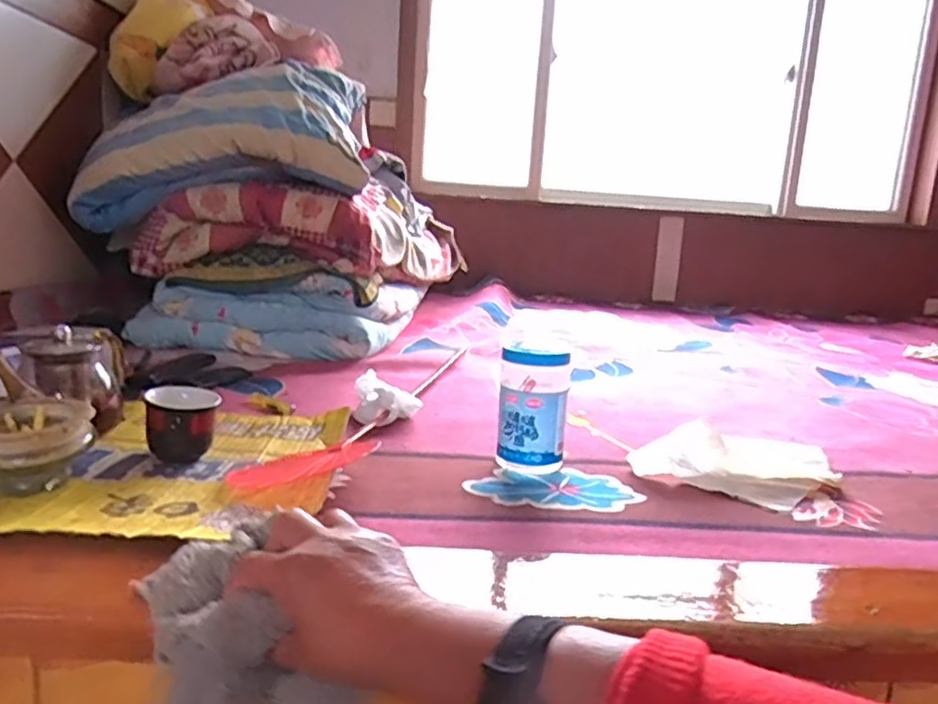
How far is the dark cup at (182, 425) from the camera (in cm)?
68.7
